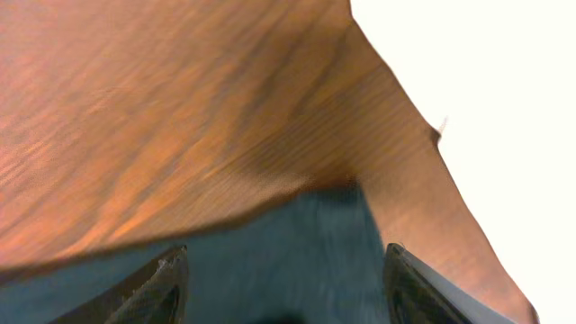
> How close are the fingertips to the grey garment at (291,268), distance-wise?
The distance from the fingertips to the grey garment at (291,268) is 73mm.
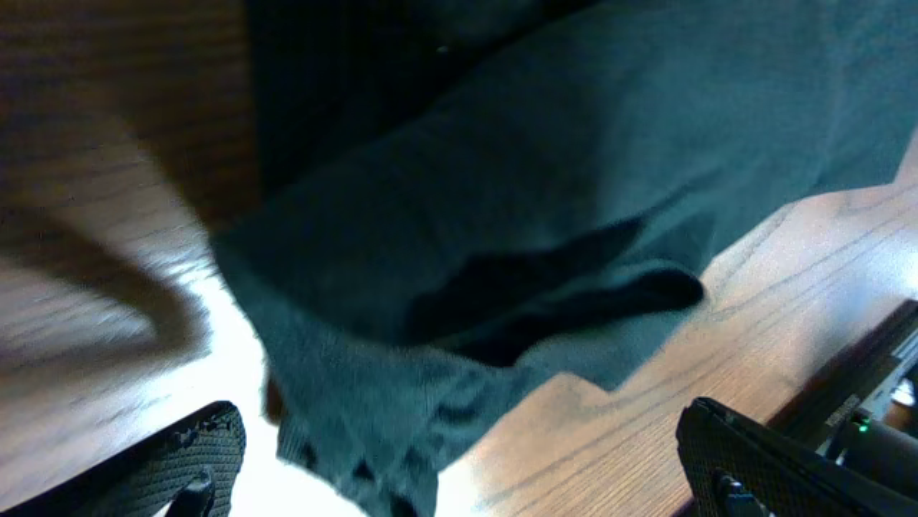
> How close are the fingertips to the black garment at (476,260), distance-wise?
The distance from the fingertips to the black garment at (476,260) is 36mm.
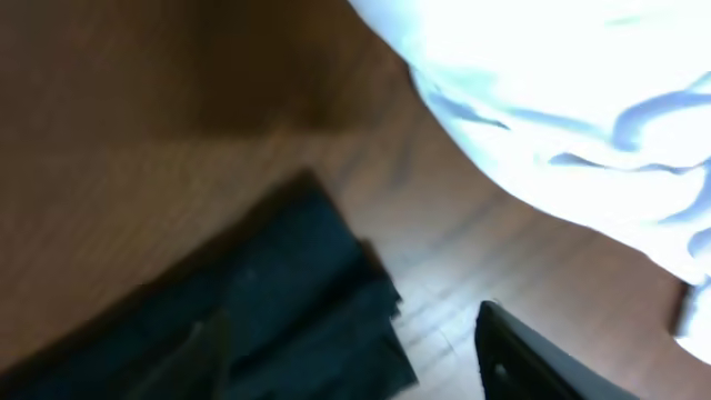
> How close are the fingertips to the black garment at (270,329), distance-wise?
The distance from the fingertips to the black garment at (270,329) is 97mm.
